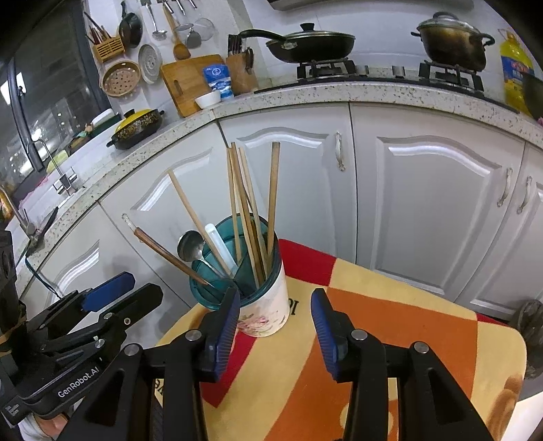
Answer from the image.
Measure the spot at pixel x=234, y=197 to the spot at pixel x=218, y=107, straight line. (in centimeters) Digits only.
47.9

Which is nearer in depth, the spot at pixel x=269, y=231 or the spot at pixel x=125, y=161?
spot at pixel x=269, y=231

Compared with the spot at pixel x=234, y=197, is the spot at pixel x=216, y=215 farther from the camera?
Yes.

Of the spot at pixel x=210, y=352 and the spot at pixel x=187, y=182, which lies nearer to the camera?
spot at pixel x=210, y=352

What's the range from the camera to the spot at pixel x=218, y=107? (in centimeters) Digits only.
59.1

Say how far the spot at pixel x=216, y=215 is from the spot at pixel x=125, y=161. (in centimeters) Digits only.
38.9

